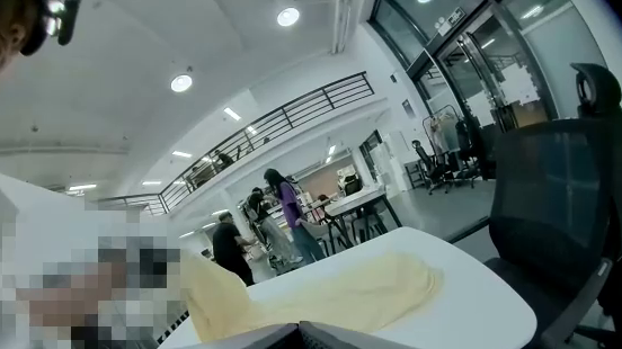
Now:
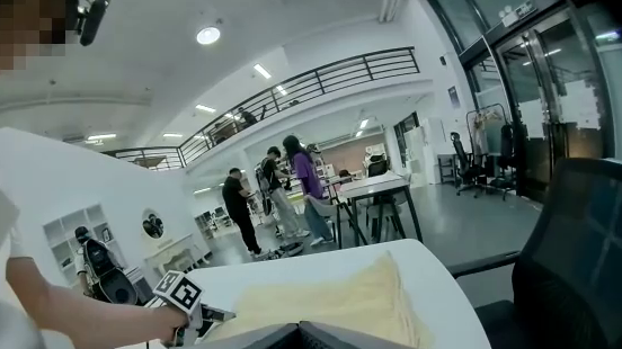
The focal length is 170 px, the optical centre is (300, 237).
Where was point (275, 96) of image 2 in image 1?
[248, 136]
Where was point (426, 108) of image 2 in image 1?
[385, 124]
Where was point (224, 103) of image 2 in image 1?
[200, 147]
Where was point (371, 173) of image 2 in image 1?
[348, 193]
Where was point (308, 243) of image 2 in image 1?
hidden
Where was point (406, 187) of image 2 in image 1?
[383, 196]
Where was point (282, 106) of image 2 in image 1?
[255, 144]
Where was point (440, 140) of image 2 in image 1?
[403, 150]
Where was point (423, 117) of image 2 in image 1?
[384, 133]
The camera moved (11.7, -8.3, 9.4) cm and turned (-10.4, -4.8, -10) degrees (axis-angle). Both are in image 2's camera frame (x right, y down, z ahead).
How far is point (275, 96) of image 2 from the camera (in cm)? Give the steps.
In image 1: (248, 136)
Lens distortion: too large to triangulate
Estimated depth ≈ 395.0 cm
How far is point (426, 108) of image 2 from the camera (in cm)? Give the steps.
In image 1: (385, 124)
Lens distortion: too large to triangulate
Estimated depth ≈ 340.4 cm
